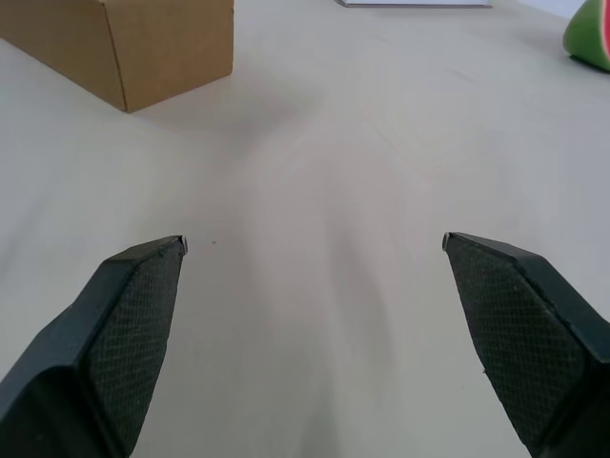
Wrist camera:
How much depth separates the point at x=254, y=264 from the point at x=207, y=24 (mm)? A rough figure will do.
70 mm.
the depth at the point at x=89, y=44 (mm)? A rough figure will do.
208 mm.
Estimate the camera's range to the point at x=478, y=337. [mm] A rough figure will do.
84 mm.
Check whether the distance from the camera to the point at x=270, y=281 is below 200 mm.
Yes.
